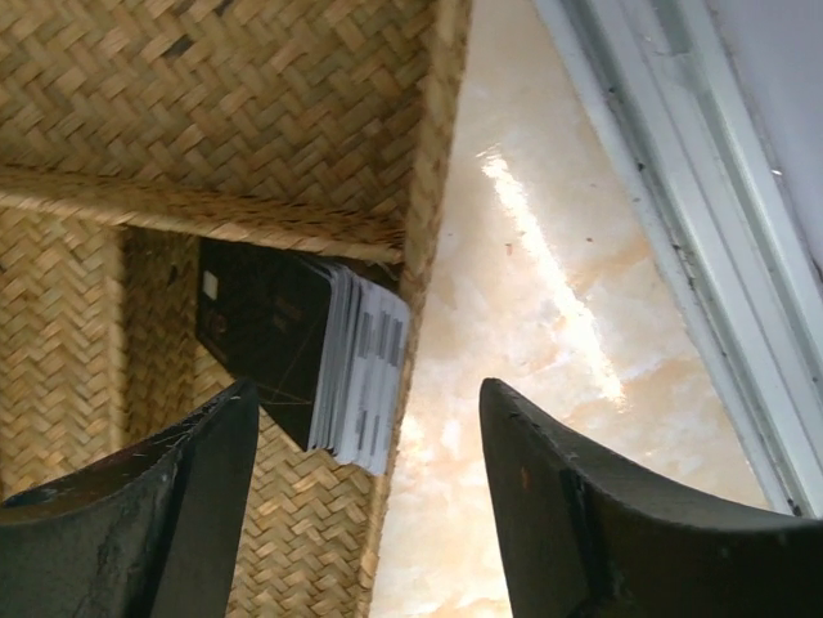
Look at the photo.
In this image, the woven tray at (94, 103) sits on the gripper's left.
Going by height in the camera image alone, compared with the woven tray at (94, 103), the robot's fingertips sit lower.
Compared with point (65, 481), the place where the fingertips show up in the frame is higher.
